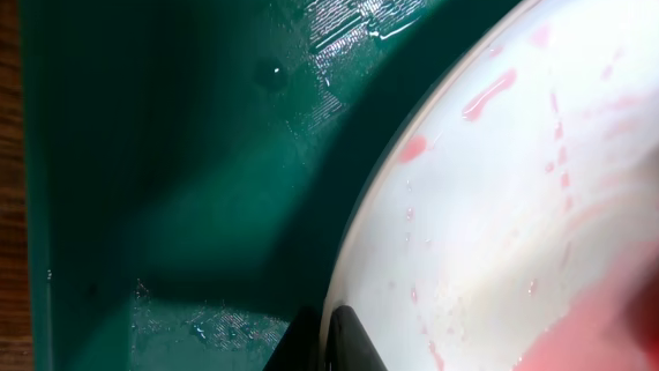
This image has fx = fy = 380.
Estimate how far from the lens the sauce at (494, 89) is.
Answer:
87mm.
Estimate how far from the lens pixel (382, 258) is.
Answer:
95mm.
Estimate how far from the lens pixel (113, 32) is.
Answer:
71mm.
Estimate how far from the lens pixel (283, 8) is.
Answer:
75mm.
Estimate how far from the lens pixel (496, 16) is.
Answer:
82mm.
Estimate how far from the lens pixel (224, 308) is.
Answer:
96mm.
